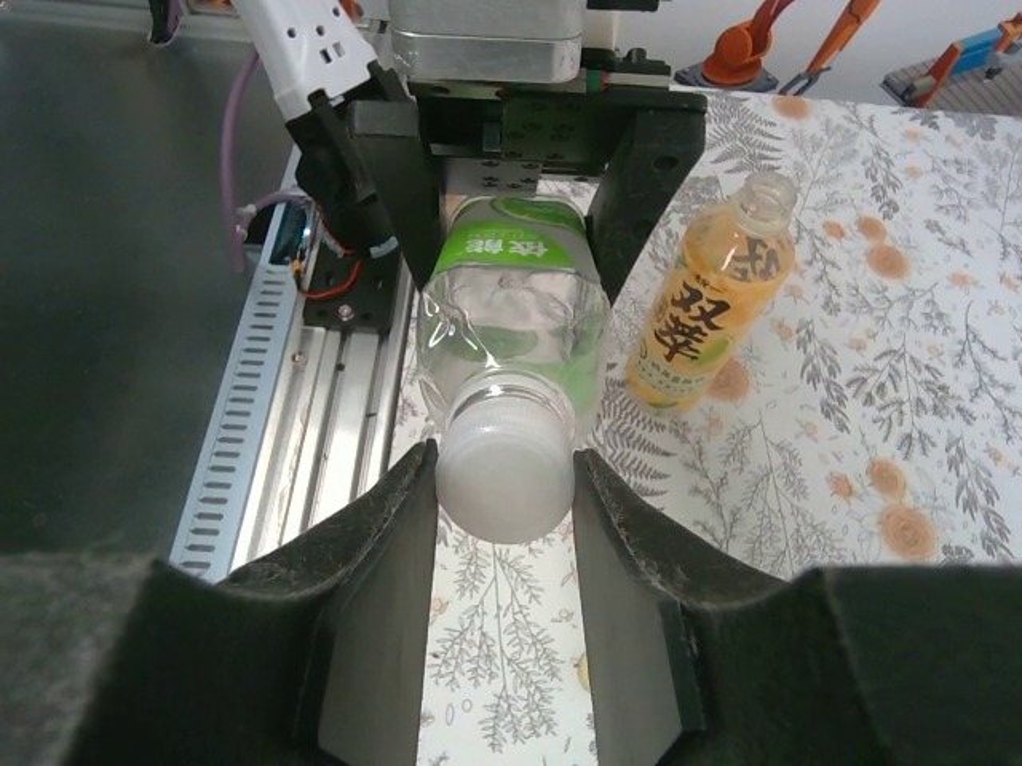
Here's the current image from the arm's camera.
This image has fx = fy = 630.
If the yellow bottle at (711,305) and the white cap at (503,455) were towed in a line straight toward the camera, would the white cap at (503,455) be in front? yes
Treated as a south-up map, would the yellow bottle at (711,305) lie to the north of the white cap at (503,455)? no
